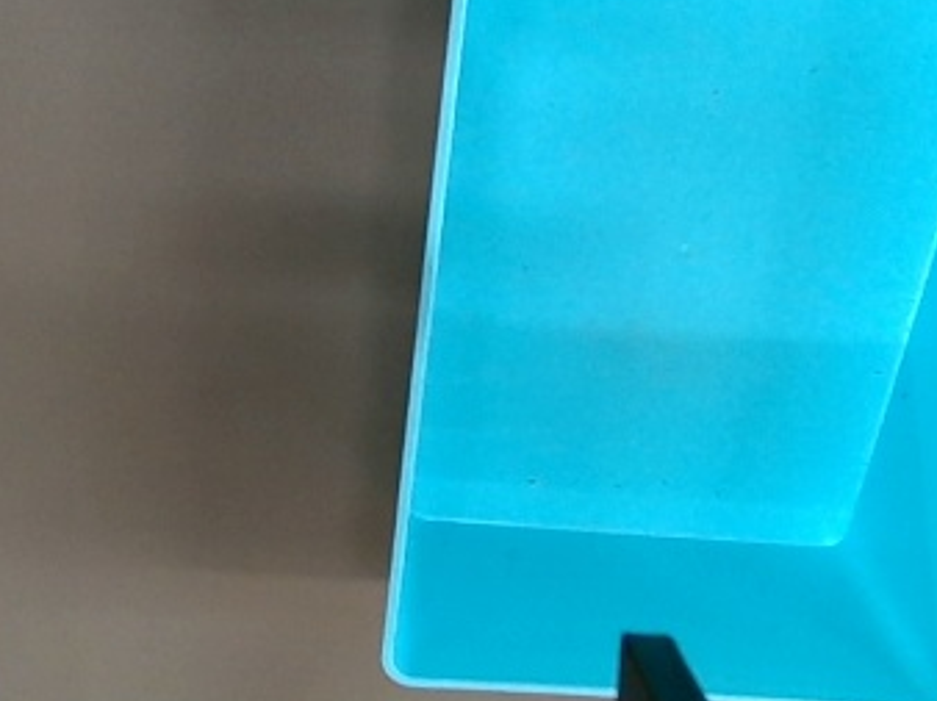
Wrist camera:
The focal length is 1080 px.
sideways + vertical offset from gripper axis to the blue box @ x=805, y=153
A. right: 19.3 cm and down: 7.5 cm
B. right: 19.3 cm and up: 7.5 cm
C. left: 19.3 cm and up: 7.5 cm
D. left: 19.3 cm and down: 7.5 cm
B.
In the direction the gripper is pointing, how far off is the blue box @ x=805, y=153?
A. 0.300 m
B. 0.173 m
A.
